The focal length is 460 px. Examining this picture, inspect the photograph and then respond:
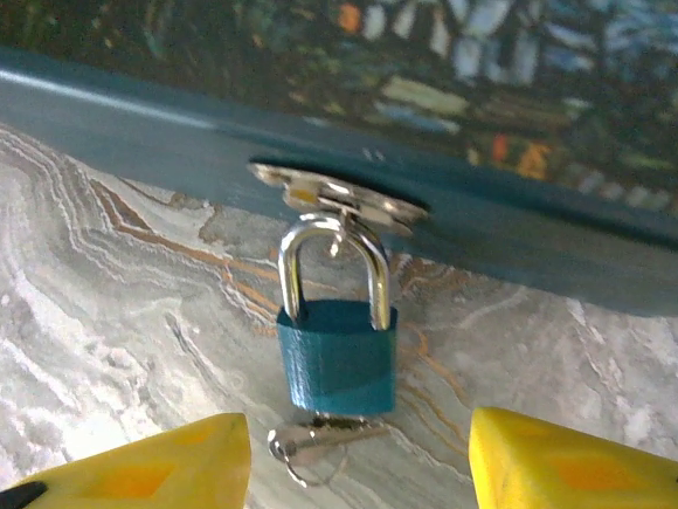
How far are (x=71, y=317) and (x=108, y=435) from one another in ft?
0.107

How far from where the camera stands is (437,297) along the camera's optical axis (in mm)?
117

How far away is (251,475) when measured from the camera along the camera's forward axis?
0.115 metres

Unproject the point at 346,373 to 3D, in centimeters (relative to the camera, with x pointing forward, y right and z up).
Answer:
(9.5, 0.2, -2.5)

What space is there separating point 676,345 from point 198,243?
4.97 inches

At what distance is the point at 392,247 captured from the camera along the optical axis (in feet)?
0.367

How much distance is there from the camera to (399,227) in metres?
0.083

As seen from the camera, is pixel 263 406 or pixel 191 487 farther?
pixel 263 406

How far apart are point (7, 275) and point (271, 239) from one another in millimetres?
73

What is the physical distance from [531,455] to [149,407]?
9.4cm

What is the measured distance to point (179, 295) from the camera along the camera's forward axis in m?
0.122

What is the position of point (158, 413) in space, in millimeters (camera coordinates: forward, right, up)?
(119, -47, -41)

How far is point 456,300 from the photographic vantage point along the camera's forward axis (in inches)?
4.59

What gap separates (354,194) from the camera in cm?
6.8

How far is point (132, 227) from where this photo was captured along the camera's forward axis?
125 millimetres

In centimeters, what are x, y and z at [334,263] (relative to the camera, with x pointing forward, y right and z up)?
(12.0, -0.1, -0.2)

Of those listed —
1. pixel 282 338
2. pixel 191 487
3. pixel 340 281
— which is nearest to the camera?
pixel 191 487

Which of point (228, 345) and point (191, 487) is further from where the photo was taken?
point (228, 345)

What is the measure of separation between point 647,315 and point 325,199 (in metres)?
0.086

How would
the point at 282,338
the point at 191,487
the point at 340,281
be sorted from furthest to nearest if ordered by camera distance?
the point at 340,281
the point at 282,338
the point at 191,487

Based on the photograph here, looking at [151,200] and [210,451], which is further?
[151,200]

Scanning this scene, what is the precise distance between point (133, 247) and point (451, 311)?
86 mm

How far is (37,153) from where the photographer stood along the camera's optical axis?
0.424 ft
